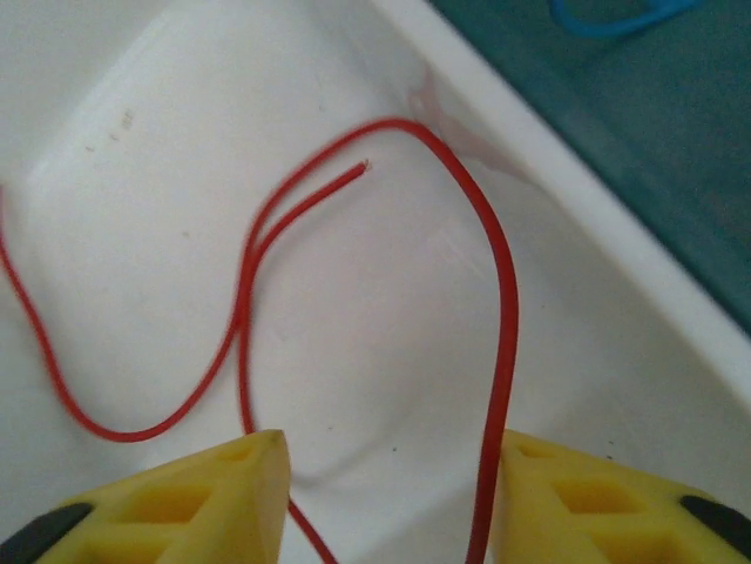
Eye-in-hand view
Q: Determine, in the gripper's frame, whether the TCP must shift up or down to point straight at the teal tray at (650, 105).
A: up
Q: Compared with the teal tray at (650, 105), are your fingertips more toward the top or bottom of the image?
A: bottom
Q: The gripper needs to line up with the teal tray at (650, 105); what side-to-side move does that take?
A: 6.6 cm right
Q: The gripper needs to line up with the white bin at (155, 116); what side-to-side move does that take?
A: 7.7 cm left
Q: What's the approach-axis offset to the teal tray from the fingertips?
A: about 5.3 cm
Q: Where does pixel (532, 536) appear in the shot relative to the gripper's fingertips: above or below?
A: below
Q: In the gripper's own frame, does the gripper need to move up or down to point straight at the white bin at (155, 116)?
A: up
